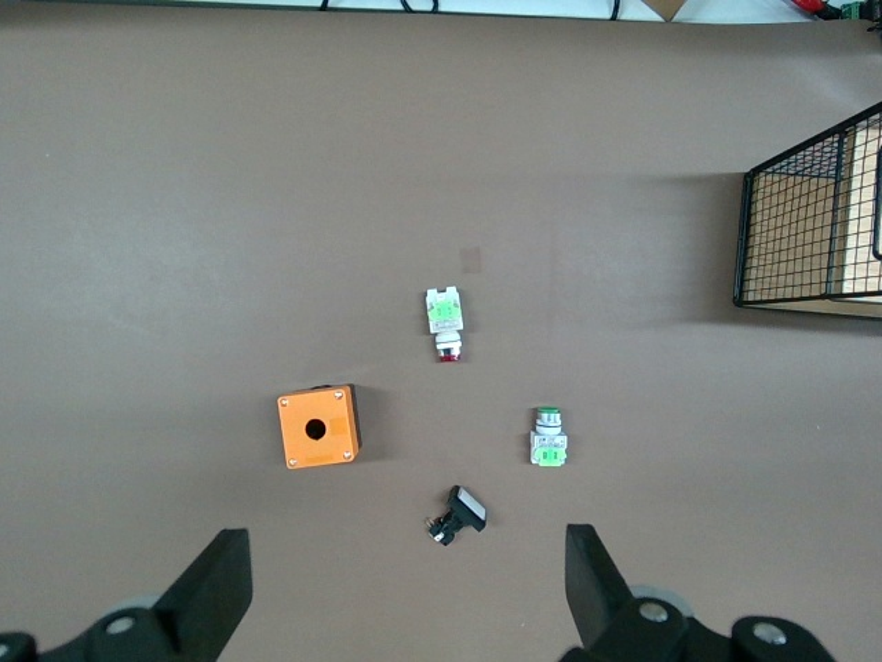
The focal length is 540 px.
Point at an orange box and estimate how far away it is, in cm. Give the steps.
Location: (320, 417)
Edges: (281, 431), (357, 421)
Size in pixels = sqrt((357 - 281)**2 + (431 - 421)**2) = 77 px
True size ~ 8.0 cm
Depth = focal length * true size / size in pixels = 540 * 8.0 / 77 = 56.1 cm
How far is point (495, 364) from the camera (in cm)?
61.9
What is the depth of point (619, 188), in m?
0.617
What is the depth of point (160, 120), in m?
0.608
